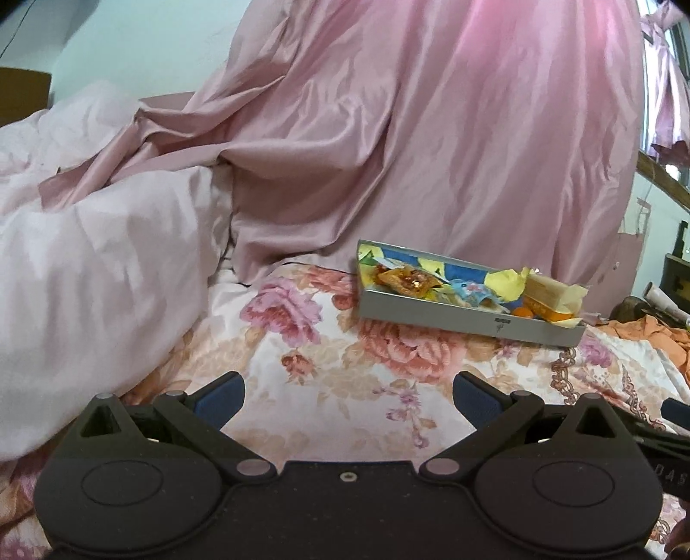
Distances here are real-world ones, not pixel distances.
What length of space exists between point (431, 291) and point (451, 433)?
0.190 meters

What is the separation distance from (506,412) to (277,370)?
0.945 feet

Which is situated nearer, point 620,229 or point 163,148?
point 163,148

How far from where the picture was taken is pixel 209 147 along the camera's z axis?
13.73 inches

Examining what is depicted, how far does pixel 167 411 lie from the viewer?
3.07 inches

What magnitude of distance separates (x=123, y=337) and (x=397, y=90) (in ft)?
2.070

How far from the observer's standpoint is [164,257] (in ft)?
0.861

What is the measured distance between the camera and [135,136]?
1.189ft

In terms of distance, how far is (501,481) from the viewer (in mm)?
51

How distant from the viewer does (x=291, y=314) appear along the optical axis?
39.3cm

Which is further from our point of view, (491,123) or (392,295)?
(491,123)

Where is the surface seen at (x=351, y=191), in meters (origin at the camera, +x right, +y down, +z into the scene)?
(0.006, -0.184, 0.536)

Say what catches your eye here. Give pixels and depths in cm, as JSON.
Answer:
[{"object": "floral bedspread", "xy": [327, 371], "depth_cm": 36.5}]

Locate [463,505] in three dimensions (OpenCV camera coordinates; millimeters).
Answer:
(21, 38, 48)

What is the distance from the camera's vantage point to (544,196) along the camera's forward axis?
2.093 ft

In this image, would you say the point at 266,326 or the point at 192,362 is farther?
the point at 266,326

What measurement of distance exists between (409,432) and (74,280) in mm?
317

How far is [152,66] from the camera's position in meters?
0.587
